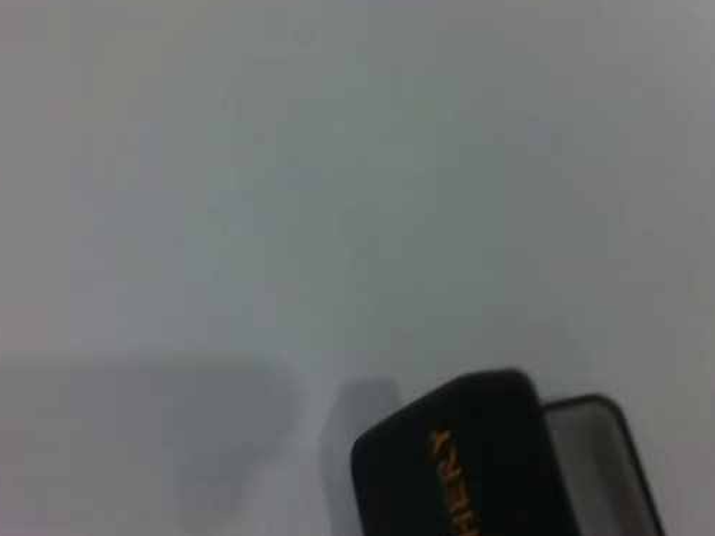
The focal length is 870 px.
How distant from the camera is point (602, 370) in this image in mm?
282

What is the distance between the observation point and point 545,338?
0.936ft

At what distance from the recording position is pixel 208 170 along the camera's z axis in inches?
11.99

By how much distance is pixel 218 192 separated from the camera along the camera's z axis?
0.989ft

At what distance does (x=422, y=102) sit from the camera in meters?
0.32

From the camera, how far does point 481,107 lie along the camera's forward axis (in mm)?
316

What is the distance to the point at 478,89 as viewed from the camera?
1.048ft
